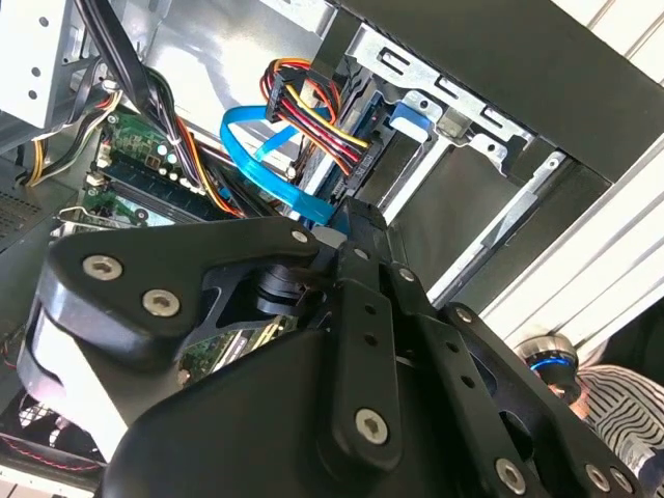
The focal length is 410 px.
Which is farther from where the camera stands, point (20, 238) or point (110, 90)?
point (20, 238)

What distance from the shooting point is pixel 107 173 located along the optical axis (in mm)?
314

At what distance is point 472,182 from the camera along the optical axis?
259 millimetres

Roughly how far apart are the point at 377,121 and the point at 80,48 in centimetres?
24.4

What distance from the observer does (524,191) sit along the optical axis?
0.179m

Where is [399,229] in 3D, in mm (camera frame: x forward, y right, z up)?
(351, 59, 14)

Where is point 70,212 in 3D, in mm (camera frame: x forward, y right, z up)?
(344, -220, 28)

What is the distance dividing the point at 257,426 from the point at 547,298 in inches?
16.83

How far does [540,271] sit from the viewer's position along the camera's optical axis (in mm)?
404

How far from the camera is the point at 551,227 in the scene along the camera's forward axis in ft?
0.590

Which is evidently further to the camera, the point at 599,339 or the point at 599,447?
the point at 599,339

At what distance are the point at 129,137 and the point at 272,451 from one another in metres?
0.328

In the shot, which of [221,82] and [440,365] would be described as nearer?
[440,365]

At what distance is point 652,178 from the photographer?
34.7 centimetres

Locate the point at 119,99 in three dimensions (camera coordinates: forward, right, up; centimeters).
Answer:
(31.8, -16.4, 11.4)

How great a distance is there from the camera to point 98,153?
0.326m

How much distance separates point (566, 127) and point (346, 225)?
0.094m

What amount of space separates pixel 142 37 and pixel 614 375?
832 mm

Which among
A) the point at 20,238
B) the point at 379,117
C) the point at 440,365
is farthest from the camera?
the point at 20,238

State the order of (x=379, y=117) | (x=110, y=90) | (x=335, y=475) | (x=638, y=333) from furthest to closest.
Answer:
(x=638, y=333), (x=110, y=90), (x=379, y=117), (x=335, y=475)

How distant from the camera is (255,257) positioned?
3.96 inches

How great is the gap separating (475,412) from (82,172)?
0.380 m

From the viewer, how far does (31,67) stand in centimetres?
16.2
